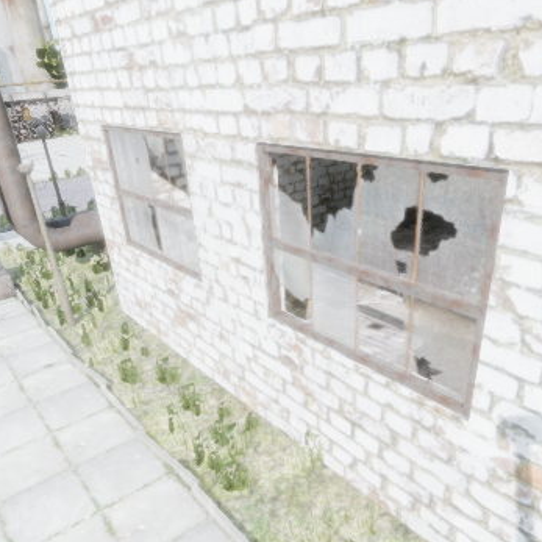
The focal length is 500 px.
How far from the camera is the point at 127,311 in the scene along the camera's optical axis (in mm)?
10970

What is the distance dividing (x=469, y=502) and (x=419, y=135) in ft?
10.8

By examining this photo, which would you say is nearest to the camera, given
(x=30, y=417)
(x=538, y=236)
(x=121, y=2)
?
(x=538, y=236)

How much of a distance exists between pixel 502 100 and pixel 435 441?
2957mm

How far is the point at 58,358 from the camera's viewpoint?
9355mm

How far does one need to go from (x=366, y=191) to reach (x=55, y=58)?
163 feet

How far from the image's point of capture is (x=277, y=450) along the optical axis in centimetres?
657

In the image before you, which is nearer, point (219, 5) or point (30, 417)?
point (219, 5)

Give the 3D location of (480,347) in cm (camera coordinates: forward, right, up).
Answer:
(402, 170, -64)

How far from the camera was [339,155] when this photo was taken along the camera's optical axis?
4.75 meters

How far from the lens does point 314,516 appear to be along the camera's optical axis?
548cm

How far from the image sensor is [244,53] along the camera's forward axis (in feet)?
17.7

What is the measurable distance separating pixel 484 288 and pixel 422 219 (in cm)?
1111

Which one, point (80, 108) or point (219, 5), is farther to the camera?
point (80, 108)

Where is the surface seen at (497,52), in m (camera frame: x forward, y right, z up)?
(3.39, 1.43, 1.34)

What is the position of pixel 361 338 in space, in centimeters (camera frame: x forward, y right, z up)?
(705, 129, -100)

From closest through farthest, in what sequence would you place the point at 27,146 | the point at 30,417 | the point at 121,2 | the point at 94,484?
the point at 94,484, the point at 121,2, the point at 30,417, the point at 27,146

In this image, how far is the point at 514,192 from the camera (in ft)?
11.4

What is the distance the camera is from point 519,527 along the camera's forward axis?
160 inches

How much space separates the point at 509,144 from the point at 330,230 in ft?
35.7

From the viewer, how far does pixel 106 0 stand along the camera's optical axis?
7.50 meters

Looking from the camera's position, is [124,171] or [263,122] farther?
[124,171]

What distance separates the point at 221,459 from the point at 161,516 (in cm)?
100
